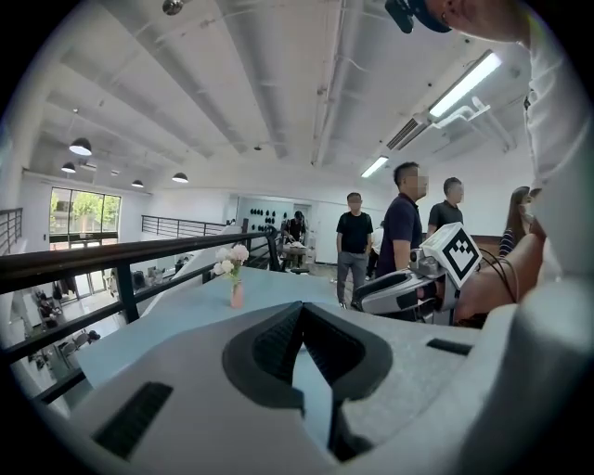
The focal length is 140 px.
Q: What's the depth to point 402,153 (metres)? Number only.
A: 2.81
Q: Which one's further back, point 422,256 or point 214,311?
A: point 214,311
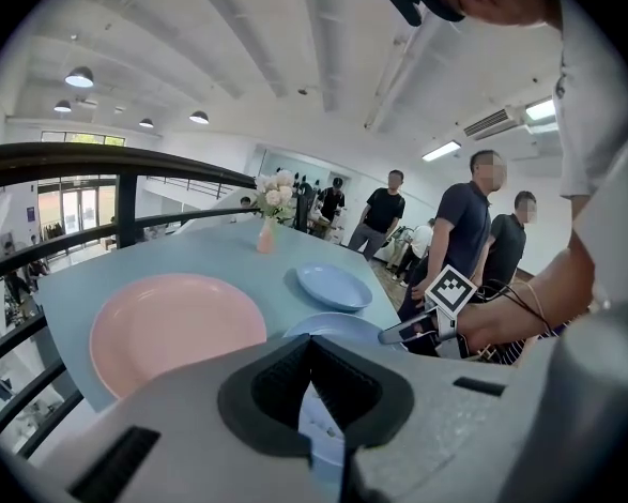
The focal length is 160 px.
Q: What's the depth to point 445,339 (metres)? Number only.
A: 0.20
